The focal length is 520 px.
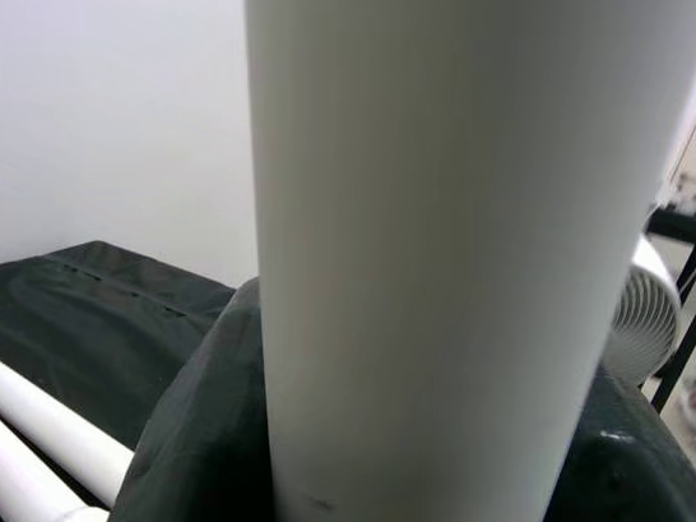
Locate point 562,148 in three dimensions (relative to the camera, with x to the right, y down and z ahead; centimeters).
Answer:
(1.9, -1.0, 4.7)

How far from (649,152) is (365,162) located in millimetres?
27

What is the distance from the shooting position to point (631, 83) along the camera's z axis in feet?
0.150

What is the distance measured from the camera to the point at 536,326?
55mm

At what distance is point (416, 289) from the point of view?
0.053 metres

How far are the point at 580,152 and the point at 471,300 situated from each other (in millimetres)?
17

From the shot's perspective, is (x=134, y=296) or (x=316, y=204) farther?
(x=134, y=296)

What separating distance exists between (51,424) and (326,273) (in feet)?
1.301

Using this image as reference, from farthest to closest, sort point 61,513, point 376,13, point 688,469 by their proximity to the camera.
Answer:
point 61,513, point 688,469, point 376,13

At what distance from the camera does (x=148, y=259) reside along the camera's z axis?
28.29 inches

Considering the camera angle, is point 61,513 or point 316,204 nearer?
point 316,204

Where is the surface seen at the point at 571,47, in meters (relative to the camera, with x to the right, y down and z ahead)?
(0.019, -0.018, 0.044)

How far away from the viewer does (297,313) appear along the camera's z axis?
5.9 cm

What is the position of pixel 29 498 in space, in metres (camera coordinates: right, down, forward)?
(-0.191, 0.143, 0.307)

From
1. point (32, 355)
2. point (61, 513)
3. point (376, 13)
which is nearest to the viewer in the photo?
point (376, 13)

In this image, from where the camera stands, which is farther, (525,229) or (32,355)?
(32,355)

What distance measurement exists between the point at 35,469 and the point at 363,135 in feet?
1.225

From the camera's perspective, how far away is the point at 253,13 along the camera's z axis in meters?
0.052

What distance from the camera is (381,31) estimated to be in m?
0.044

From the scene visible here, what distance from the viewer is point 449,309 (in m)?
0.054

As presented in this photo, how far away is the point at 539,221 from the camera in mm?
50
